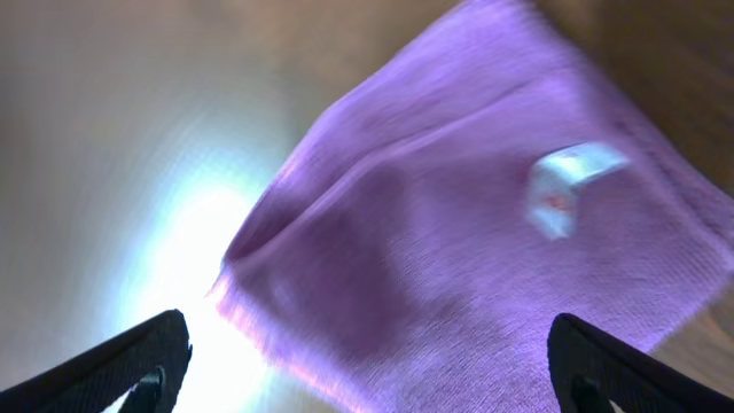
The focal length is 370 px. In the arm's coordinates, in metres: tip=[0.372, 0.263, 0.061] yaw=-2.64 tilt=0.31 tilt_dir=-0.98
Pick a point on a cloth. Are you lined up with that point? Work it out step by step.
Cloth: pixel (396, 286)
Going straight down, the gripper lands at: (368, 271)
Error right in the picture ~ 0.012 m
Error up in the picture ~ -0.008 m
Picture right, in the arm's axes = (cos(yaw), sin(yaw)) = (cos(-2.64), sin(-2.64)) = (-0.877, -0.481)
Picture up, in the arm's axes = (-sin(yaw), cos(yaw)) = (0.481, -0.877)
Move = error right * picture right + error up * picture up = 0.012 * (-0.877, -0.481) + (-0.008) * (0.481, -0.877) = (-0.014, 0.001) m
Target = tip + move = (0.372, 0.263) + (-0.014, 0.001) = (0.358, 0.264) m
Distance to move = sqrt((-0.014)**2 + 0.001**2) = 0.014 m
Lined up (within 0.02 m)? 0.014 < 0.02, so yes
